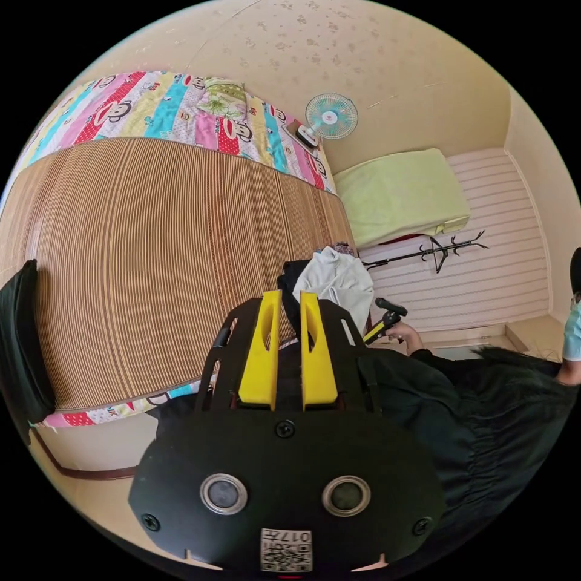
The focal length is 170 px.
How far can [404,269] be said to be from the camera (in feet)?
5.827

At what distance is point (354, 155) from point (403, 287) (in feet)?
5.294

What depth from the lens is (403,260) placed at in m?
1.753

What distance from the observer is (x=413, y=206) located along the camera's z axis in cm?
133.0

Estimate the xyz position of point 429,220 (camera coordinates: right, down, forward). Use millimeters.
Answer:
(1335, -738, 1279)

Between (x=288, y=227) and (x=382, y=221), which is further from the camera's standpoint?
(x=382, y=221)

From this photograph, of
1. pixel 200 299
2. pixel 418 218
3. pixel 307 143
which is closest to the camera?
pixel 200 299

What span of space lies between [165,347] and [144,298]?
0.125 meters

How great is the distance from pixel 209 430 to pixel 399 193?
80.49 inches

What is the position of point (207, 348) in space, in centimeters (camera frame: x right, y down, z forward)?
(-22.6, 13.7, 39.6)

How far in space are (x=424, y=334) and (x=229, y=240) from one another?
2.389m

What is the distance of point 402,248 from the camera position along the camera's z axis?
5.589ft

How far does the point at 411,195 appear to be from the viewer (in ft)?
4.303

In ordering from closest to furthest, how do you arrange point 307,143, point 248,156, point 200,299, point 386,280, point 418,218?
point 200,299 < point 248,156 < point 307,143 < point 418,218 < point 386,280

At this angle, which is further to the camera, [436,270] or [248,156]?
[436,270]

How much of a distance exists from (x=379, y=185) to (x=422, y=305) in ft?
4.837

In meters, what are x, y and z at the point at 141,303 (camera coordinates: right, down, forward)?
(-0.357, 0.019, 0.299)

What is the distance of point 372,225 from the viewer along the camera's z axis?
1610 millimetres

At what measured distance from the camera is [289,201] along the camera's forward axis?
0.692 meters

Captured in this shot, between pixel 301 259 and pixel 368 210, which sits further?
pixel 368 210

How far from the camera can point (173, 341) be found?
340 millimetres

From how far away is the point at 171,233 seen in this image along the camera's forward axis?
366 mm

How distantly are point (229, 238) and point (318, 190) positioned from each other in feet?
2.233
